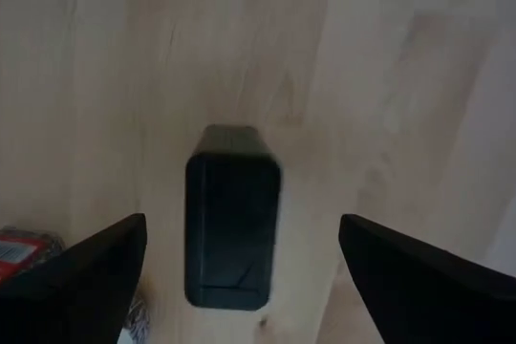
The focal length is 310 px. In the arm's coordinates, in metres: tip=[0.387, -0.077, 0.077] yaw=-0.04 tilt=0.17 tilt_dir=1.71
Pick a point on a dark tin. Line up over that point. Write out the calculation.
Dark tin: pixel (233, 219)
Going straight down, the gripper lands at: (245, 229)
Gap right in the image: about -0.004 m
Gap up in the image: about 0.007 m
Image right, in the arm's axes = (cos(yaw), sin(yaw)) = (cos(-0.04), sin(-0.04)) = (0.999, -0.040)
Image up, in the arm's axes = (-sin(yaw), cos(yaw)) = (0.040, 0.999)
Move = gap right * image right + gap up * image up = -0.004 * (0.999, -0.040) + 0.007 * (0.040, 0.999) = (-0.004, 0.007) m
Goal = tip + move = (0.387, -0.077) + (-0.004, 0.007) = (0.383, -0.070) m
Length of the move = sqrt((-0.004)^2 + 0.007^2) = 0.008 m
Lined up before the move (within 0.02 m)? 0.008 < 0.02, so yes
